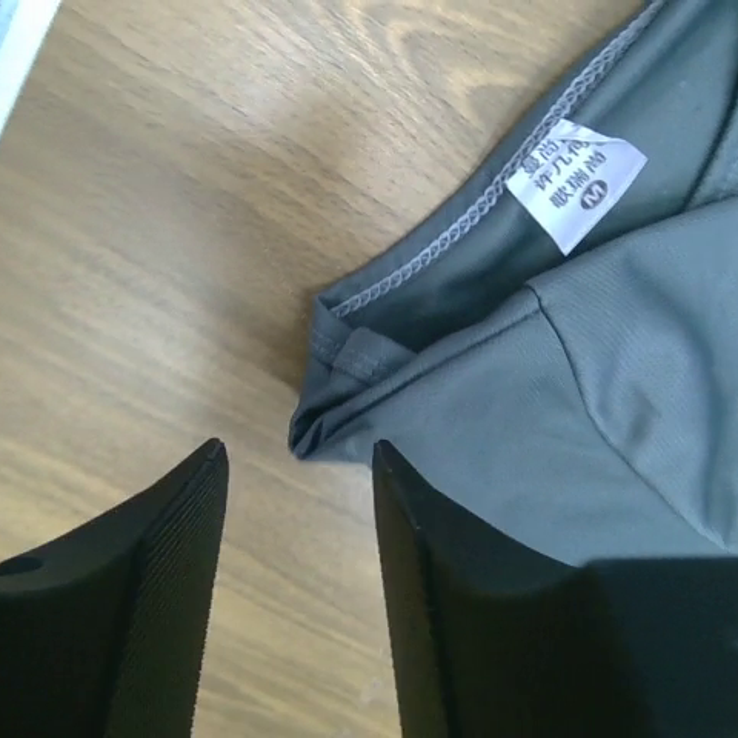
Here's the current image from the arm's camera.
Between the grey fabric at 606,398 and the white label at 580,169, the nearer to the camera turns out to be the white label.
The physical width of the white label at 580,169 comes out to 2.7 cm.
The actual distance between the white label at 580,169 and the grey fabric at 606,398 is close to 7.1 cm.
